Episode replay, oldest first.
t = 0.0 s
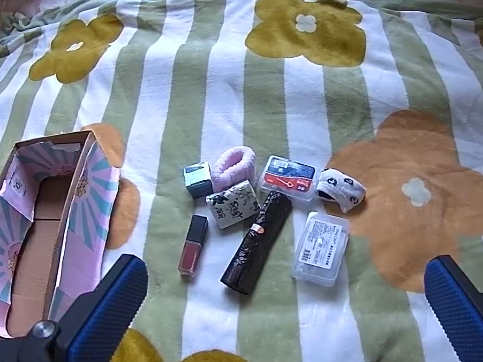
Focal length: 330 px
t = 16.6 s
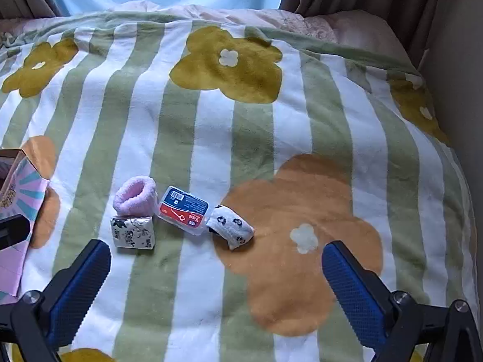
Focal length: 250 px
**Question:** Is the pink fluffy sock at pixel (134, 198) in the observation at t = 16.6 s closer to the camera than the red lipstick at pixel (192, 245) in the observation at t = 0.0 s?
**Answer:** Yes

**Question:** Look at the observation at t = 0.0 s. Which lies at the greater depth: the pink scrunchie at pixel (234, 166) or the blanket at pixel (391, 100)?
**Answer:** The blanket

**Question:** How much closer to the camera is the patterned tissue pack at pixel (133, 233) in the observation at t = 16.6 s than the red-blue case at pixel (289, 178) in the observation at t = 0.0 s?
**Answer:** 11.5 cm

